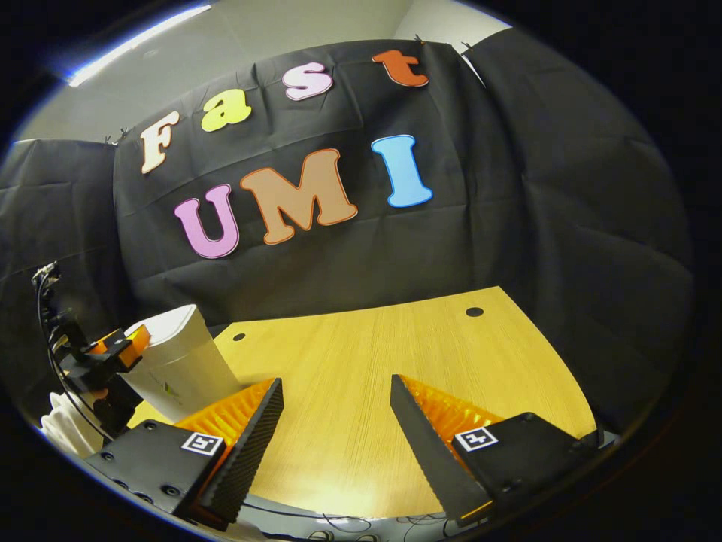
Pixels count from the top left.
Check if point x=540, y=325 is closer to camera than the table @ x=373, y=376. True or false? False.
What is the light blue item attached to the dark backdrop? A letter I
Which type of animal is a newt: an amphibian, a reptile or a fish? A newt is an amphibian.
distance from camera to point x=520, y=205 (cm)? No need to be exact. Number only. 76
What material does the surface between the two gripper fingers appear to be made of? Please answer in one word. Wood
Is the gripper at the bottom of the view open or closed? The gripper is open.
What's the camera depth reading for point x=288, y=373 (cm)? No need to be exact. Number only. 58
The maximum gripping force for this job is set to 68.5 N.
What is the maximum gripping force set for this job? 68.5 N
